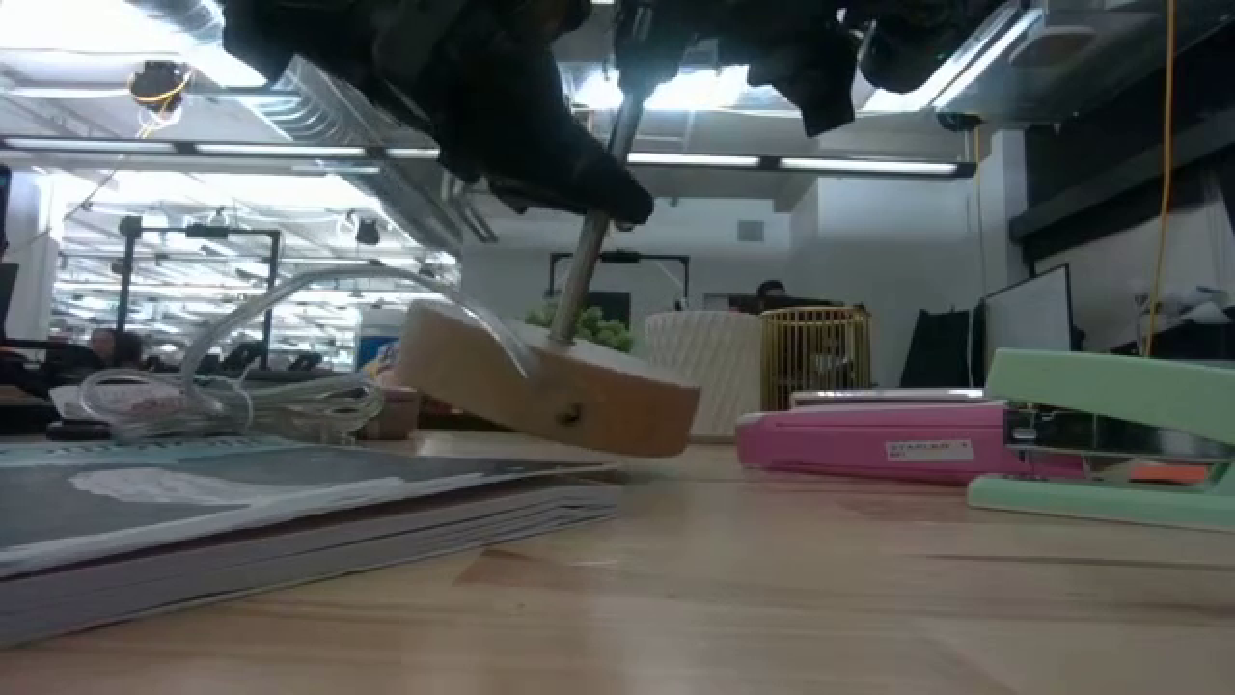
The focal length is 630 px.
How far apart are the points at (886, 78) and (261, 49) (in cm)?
38.8
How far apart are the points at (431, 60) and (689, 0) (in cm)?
18.3
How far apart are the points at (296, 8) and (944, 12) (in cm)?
36.5
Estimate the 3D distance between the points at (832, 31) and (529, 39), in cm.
19.3
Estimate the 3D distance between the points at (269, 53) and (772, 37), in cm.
26.7
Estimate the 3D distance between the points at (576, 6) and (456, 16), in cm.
12.3
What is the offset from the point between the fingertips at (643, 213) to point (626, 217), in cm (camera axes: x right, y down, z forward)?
-0.8, 0.3, -0.6
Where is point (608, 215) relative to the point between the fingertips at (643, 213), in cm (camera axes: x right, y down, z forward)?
-1.7, 0.0, 0.6
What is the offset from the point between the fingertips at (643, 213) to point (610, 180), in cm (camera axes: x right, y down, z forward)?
-1.5, -1.2, -1.3
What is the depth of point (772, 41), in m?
0.357
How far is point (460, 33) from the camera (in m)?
0.210
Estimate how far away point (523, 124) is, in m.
0.279
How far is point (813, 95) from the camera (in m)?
0.430
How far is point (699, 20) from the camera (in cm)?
34.9
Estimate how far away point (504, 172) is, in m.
0.276
